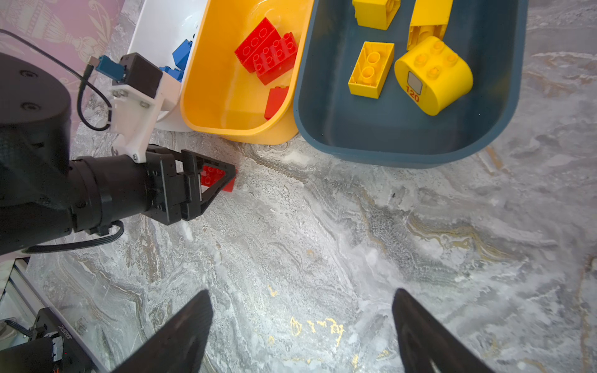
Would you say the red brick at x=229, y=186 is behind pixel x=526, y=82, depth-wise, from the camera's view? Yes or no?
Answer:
Yes.
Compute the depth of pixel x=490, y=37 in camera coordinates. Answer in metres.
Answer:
0.181 m.
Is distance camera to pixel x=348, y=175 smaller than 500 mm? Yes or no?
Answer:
Yes.
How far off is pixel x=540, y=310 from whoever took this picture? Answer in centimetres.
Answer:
15.9 cm.
